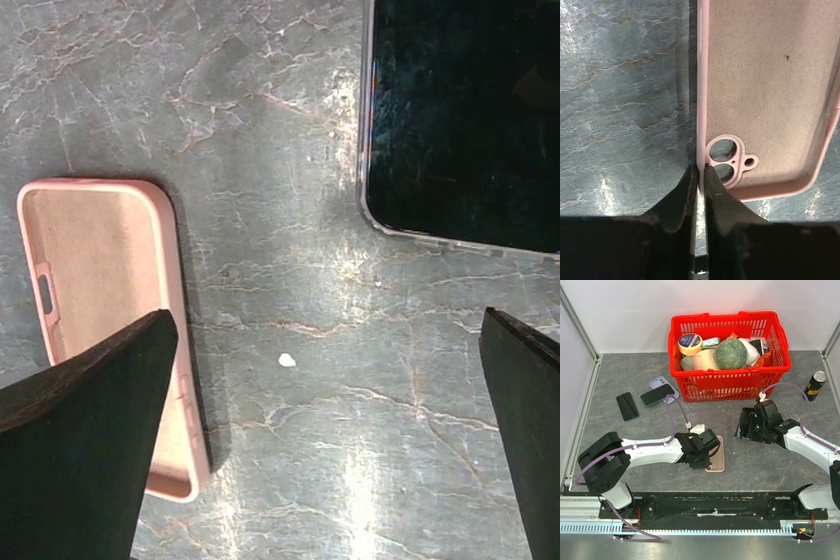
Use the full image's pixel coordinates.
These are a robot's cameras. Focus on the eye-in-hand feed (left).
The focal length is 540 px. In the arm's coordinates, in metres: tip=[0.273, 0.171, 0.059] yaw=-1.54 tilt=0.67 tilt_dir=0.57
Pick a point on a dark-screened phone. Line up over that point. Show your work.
Dark-screened phone: at (507, 94)
Where the gripper would land: (379, 267)
Gap right in the image: about 0.040 m
Gap up in the image: about 0.060 m
Image right, in the arm's axes = (cos(yaw), sin(yaw)) = (cos(-1.54), sin(-1.54)) = (0.031, -1.000)
Image up, in the arm's axes = (-sin(yaw), cos(yaw)) = (1.000, 0.031)
Move = gap right * image right + gap up * image up = 0.040 * (0.031, -1.000) + 0.060 * (1.000, 0.031) = (0.061, -0.038) m
Target = tip + move = (0.273, 0.171) + (0.061, -0.038) = (0.334, 0.133) m
Length of the move = sqrt(0.061^2 + (-0.038)^2) = 0.072 m
Lined up already (within 0.02 m)? 0.072 >= 0.02, so no
